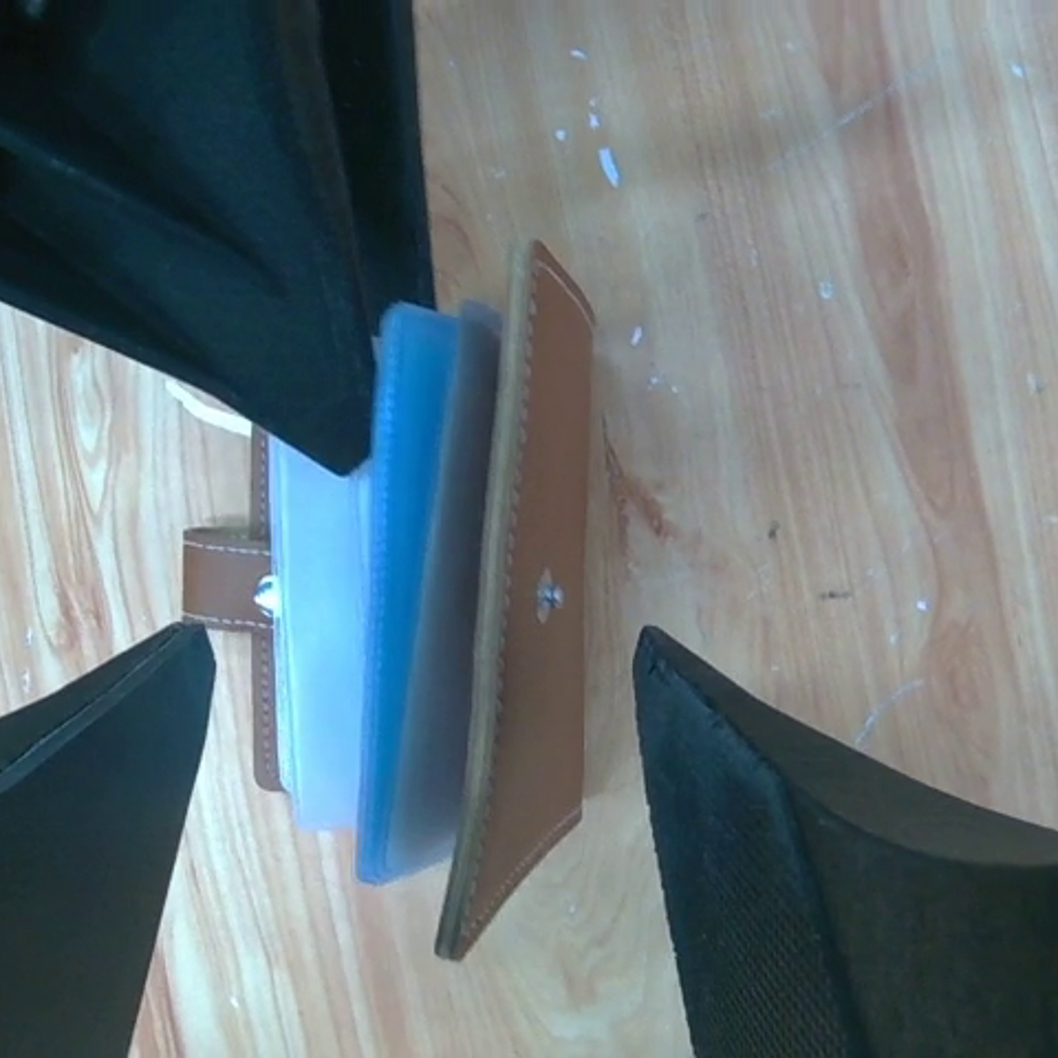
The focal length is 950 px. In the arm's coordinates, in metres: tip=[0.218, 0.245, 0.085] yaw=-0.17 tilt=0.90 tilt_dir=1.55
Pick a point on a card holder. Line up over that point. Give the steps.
Card holder: at (474, 750)
Spot straight below the gripper: (413, 648)
Offset right in the image ≈ 0.011 m
Offset up in the image ≈ -0.014 m
Image right, in the arm's axes = (cos(yaw), sin(yaw)) = (cos(-0.17), sin(-0.17)) = (0.986, -0.169)
Image up, in the arm's axes = (-sin(yaw), cos(yaw)) = (0.169, 0.986)
Move = offset right * image right + offset up * image up = 0.011 * (0.986, -0.169) + (-0.014) * (0.169, 0.986) = (0.008, -0.016) m
New position = tip + move = (0.218, 0.245) + (0.008, -0.016) = (0.226, 0.229) m
Length of the move = sqrt(0.008^2 + (-0.016)^2) = 0.018 m
Lined up to begin with (within 0.02 m)? 0.018 < 0.02, so yes
